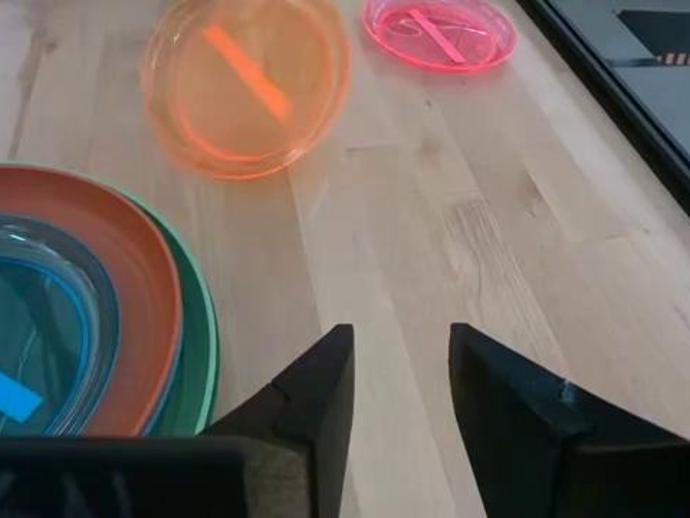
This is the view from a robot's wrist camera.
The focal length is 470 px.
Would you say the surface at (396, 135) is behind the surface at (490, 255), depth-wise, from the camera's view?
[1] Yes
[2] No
1
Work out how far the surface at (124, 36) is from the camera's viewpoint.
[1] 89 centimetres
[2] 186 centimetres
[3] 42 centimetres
3
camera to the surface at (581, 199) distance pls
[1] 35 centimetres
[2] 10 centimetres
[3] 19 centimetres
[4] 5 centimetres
1
